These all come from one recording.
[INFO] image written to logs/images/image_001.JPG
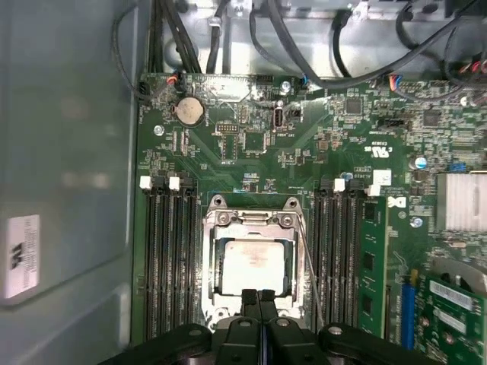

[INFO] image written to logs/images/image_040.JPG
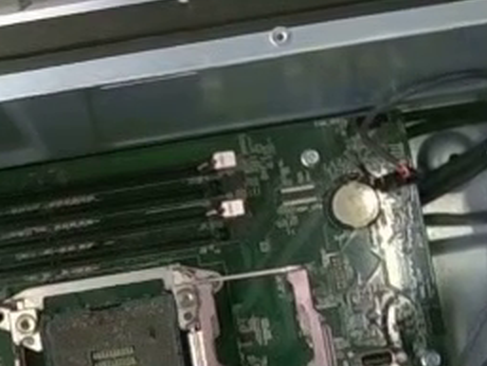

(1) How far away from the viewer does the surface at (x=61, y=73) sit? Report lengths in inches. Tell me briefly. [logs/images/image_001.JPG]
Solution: 5 in or so.
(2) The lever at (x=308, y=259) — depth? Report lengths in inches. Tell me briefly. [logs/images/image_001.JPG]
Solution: Somewhere near 9 in.
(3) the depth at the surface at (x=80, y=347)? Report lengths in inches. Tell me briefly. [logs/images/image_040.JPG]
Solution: The depth is 12 in.
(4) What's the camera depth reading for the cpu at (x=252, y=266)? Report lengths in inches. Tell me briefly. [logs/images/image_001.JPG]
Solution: Estimated at 9 in.
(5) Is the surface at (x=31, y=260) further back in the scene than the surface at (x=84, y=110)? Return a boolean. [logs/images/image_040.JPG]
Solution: true
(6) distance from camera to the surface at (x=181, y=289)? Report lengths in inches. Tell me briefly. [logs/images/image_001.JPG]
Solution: I'd estimate 9 in.
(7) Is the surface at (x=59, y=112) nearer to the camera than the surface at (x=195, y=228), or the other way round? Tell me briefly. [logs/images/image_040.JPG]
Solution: Pretty sure it's the surface at (x=59, y=112).
